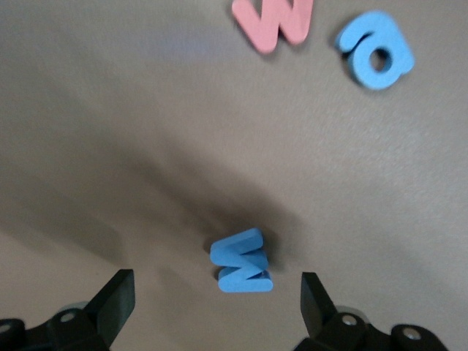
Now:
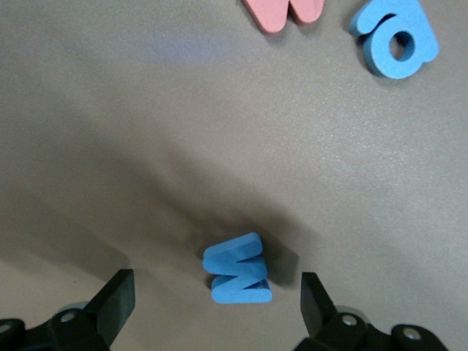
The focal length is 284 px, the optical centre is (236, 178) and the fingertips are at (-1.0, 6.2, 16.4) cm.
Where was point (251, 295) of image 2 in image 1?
[254, 285]
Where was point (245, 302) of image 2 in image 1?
[248, 291]
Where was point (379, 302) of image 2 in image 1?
[373, 291]
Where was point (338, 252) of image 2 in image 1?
[333, 245]
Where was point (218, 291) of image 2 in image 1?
[224, 281]
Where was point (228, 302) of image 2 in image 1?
[233, 291]
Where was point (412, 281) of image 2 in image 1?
[404, 272]
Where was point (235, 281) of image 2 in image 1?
[239, 272]
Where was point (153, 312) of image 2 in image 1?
[163, 299]
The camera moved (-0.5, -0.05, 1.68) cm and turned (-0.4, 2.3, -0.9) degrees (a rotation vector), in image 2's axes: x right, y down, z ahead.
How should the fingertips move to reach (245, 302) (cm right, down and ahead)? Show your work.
Match in image 1: (248, 291)
Lens distortion: small
Corrected for the turn = (248, 291) rotated by (0.4, -2.3, 0.9) degrees = (235, 289)
Parallax in y = 289 - 302 = -13 px
Pixels from centre = 289 - 178 = 111 px
Depth = (focal length × move down - pixels from centre × move ahead) / parallax = (284 × (-0.05) - 111 × 1.68) / (-13) = (-14.2 - 186.48) / (-13) = -200.68 / (-13) = 15.4 cm
Right of the camera = (x - centre x) × depth / focal length = (245 - 236) × 15.4 / 284 = 0.5 cm
Down from the camera = (y - centre y) × depth / focal length = (302 - 178) × 15.4 / 284 = 6.7 cm
From the fingertips = (right, down, depth) - fingertips = (0.5, 6.7, 15.4) - (-1.0, 6.2, 16.4) = (1.5, 0.5, -1.0) cm
Is that point where the fingertips would close? yes
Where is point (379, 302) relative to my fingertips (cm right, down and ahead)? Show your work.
Match in image 1: (373, 291)
Lens distortion: small
Corrected for the turn = (373, 291) rotated by (0.4, -2.3, 0.9) degrees = (357, 289)
Parallax in x = 357 - 379 = -22 px
Pixels from centre = 357 - 236 = 121 px
Depth = (focal length × move right - pixels from centre × move ahead) / parallax = (284 × (-0.5) - 121 × 1.68) / (-22) = (-142 - 203.28) / (-22) = -345.28 / (-22) = 15.7 cm
Right of the camera = (x - centre x) × depth / focal length = (379 - 236) × 15.7 / 284 = 7.9 cm
Down from the camera = (y - centre y) × depth / focal length = (302 - 178) × 15.7 / 284 = 6.9 cm
From the fingertips = (right, down, depth) - fingertips = (7.9, 6.9, 15.7) - (-1.0, 6.2, 16.4) = (8.9, 0.7, -0.7) cm
Is that point where the fingertips would close? no
